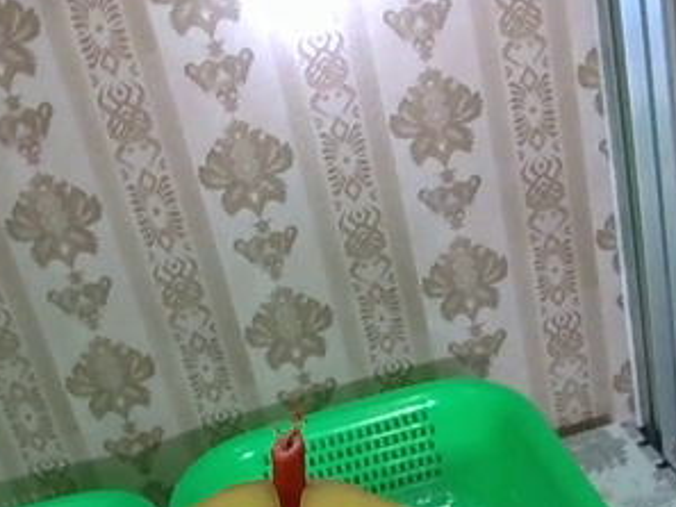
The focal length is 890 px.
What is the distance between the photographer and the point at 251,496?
0.288 ft

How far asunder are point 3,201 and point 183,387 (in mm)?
199

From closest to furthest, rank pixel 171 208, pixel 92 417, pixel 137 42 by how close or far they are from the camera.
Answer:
1. pixel 137 42
2. pixel 171 208
3. pixel 92 417

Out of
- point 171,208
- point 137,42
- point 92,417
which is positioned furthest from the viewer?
point 92,417

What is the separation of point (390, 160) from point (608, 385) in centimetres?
28.4

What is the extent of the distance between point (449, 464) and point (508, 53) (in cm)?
31.1

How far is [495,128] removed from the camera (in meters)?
0.653

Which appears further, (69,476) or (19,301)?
(69,476)

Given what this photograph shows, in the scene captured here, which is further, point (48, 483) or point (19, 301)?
point (48, 483)

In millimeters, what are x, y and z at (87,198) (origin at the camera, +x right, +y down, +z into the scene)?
(-177, -39, 616)

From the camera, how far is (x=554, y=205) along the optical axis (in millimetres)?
689

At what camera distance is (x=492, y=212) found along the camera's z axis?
681 mm

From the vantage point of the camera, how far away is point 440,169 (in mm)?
659

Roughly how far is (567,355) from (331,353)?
198mm

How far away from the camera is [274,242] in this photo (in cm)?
65.6

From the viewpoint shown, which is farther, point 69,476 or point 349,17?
point 69,476

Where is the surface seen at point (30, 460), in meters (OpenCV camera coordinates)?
(-0.241, 0.162, 0.691)

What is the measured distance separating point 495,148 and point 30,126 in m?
0.332

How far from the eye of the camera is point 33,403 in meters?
0.671

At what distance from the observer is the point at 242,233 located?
25.55 inches

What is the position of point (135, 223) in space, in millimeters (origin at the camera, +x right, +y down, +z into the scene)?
(-145, -21, 630)

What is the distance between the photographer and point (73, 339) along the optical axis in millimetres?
657

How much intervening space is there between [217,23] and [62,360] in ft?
0.910
